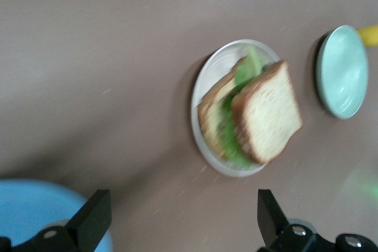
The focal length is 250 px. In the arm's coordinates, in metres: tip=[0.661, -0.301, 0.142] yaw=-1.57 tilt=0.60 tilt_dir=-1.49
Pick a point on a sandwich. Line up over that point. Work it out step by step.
Sandwich: at (265, 114)
Where the gripper would land: (119, 150)
Offset right in the picture ≈ 0.171 m
Offset up in the picture ≈ 0.036 m
Picture right, in the arm's axes = (cos(yaw), sin(yaw)) = (cos(-1.57), sin(-1.57)) = (0.001, -1.000)
Picture up, in the arm's axes = (-sin(yaw), cos(yaw)) = (1.000, 0.001)
Move = offset right * picture right + offset up * picture up = 0.171 * (0.001, -1.000) + 0.036 * (1.000, 0.001) = (0.036, -0.171) m
Goal = tip + move = (0.661, -0.301) + (0.036, -0.171) = (0.697, -0.472) m
Length of the move = sqrt(0.036^2 + (-0.171)^2) = 0.175 m
Already lined up (within 0.02 m)? 0.175 >= 0.02, so no
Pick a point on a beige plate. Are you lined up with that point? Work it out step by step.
Beige plate: at (202, 81)
Where the gripper would land: (119, 150)
Offset right in the picture ≈ 0.112 m
Offset up in the picture ≈ 0.080 m
Picture right, in the arm's axes = (cos(yaw), sin(yaw)) = (cos(-1.57), sin(-1.57)) = (0.001, -1.000)
Picture up, in the arm's axes = (-sin(yaw), cos(yaw)) = (1.000, 0.001)
Move = offset right * picture right + offset up * picture up = 0.112 * (0.001, -1.000) + 0.080 * (1.000, 0.001) = (0.080, -0.112) m
Goal = tip + move = (0.661, -0.301) + (0.080, -0.112) = (0.741, -0.413) m
Length of the move = sqrt(0.080^2 + (-0.112)^2) = 0.138 m
Lined up (within 0.02 m)? 0.138 >= 0.02, so no
